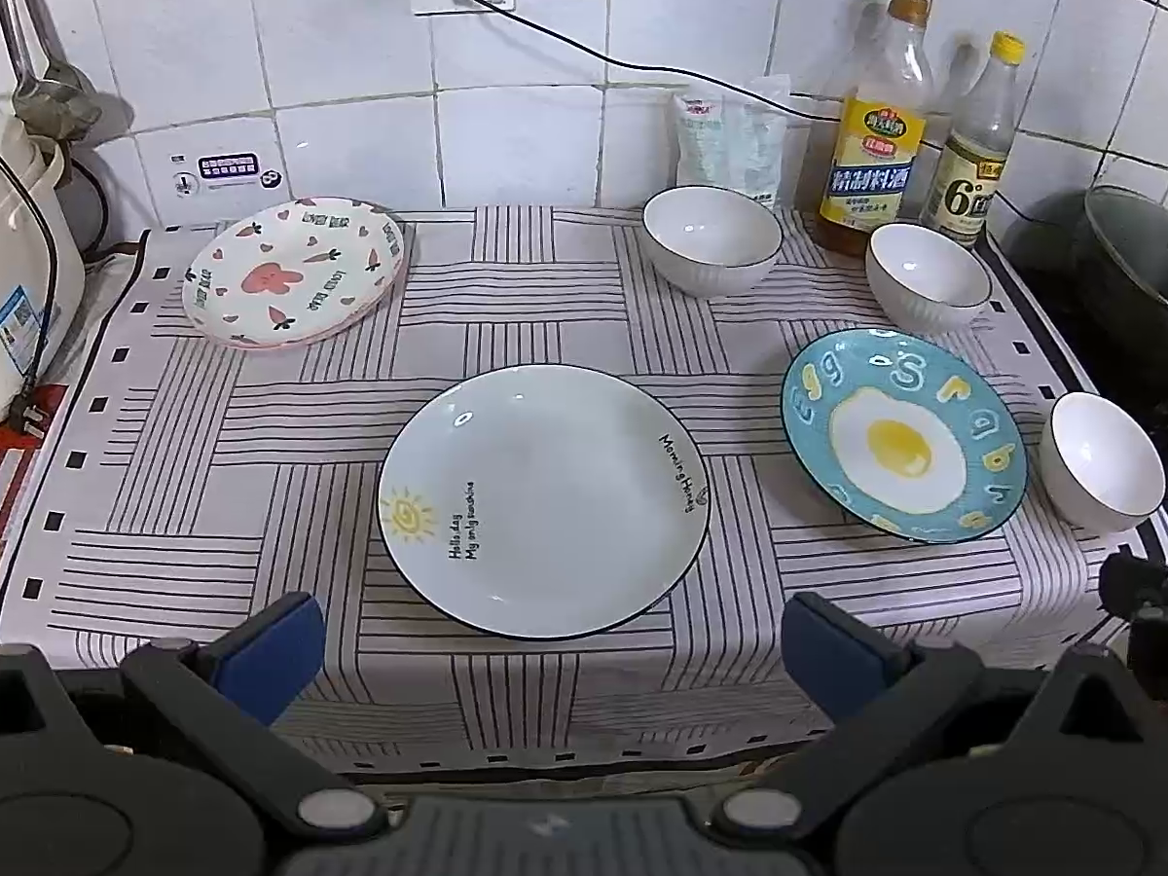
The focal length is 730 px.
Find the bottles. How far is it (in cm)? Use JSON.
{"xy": [971, 166], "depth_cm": 56.6}
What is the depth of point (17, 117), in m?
0.484
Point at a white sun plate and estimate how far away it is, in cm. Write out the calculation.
Location: (541, 499)
Opposite edges: (377, 502), (710, 502)
Size in pixels = 710 - 377 = 333 px
Real size ~ 20.6 cm
Distance from the camera = focal length * real size / size in pixels = 730 * 20.6 / 333 = 45.2 cm
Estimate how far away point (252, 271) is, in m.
0.623
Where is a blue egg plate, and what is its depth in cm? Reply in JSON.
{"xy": [902, 433], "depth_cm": 50.8}
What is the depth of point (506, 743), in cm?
50.9
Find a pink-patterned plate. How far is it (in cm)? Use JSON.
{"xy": [296, 273], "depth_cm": 62.1}
